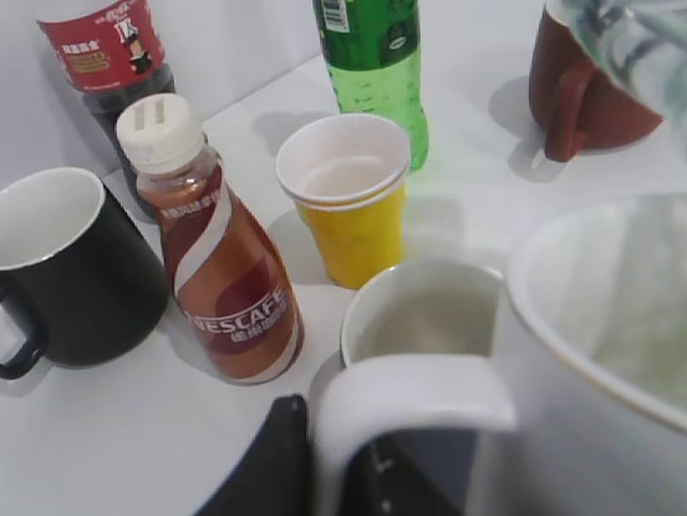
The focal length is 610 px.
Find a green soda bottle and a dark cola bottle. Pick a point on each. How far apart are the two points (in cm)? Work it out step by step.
Green soda bottle: at (372, 56), depth ≈ 35.0 cm
Dark cola bottle: at (105, 51), depth ≈ 34.3 cm
Offset across the image ≈ 15.0 cm
Depth offset = 35.0 - 34.3 = 0.7 cm
Straight-line distance = √(offset across the image² + depth offset²) = √(15.0² + 0.7²) = 15.0 cm
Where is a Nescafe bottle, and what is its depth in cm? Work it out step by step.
Location: (217, 249)
Edges: (164, 262), (250, 214)
Size in pixels = √((250 - 164)² + (262 - 214)²) = 98 px
Actual size ≈ 4.5 cm
Distance from the camera = focal length · actual size / size in pixels = 610 · 4.5 / 98 = 28.0 cm
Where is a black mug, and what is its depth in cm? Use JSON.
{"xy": [50, 267], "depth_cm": 31.6}
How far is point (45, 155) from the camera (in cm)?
46.5
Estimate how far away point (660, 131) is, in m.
0.41
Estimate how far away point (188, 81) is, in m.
0.49
